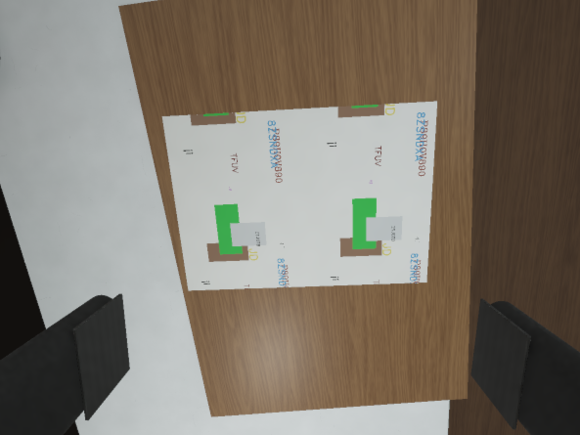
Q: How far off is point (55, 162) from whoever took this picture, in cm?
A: 39.1 cm
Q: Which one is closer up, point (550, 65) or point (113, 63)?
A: point (113, 63)
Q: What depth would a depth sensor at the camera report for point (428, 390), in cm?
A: 44.7 cm
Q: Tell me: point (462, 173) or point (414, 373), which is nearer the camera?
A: point (462, 173)
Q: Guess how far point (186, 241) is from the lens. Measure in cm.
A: 40.7 cm
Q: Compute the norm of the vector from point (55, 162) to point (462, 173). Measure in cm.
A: 46.3 cm
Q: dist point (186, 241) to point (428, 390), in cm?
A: 37.7 cm
